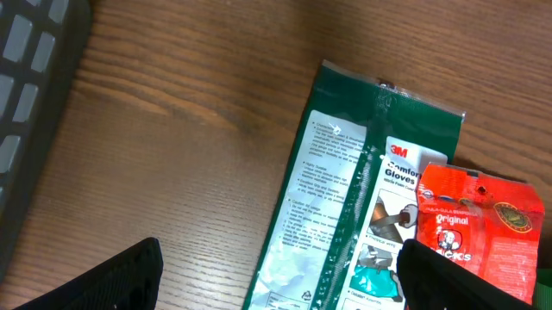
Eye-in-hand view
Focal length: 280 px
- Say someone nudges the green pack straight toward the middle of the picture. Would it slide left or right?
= left
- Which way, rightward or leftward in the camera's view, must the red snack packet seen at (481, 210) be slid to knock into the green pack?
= leftward
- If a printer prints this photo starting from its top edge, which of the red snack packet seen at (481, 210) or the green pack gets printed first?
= the green pack
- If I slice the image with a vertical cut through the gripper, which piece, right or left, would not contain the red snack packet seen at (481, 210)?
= left
